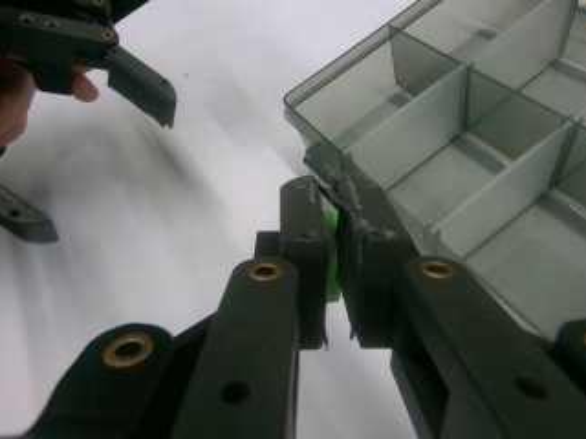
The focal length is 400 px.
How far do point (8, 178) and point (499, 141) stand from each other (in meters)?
0.343

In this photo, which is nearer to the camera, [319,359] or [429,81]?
[319,359]

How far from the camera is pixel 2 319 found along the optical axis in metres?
0.236

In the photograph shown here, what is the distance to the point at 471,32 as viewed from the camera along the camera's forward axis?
0.222 meters

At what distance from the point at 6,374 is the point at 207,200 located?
143 millimetres

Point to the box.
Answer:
(497,172)

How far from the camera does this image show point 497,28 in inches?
8.71

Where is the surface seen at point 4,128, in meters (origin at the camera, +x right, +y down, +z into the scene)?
(-0.149, -0.047, 0.205)

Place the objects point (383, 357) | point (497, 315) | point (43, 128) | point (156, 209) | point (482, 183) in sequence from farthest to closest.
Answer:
point (43, 128)
point (156, 209)
point (482, 183)
point (383, 357)
point (497, 315)

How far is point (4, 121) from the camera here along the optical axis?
20.2 cm

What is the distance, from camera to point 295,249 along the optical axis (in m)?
0.081

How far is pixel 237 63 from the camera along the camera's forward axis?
287 millimetres

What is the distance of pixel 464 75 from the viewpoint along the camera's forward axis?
0.164 m

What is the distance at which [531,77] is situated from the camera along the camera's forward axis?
19.6 cm

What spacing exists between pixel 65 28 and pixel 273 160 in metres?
0.117

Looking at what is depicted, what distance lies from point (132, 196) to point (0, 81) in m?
0.088

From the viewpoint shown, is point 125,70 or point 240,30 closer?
point 125,70

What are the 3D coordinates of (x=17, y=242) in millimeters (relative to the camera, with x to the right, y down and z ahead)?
(-186, 15, 268)
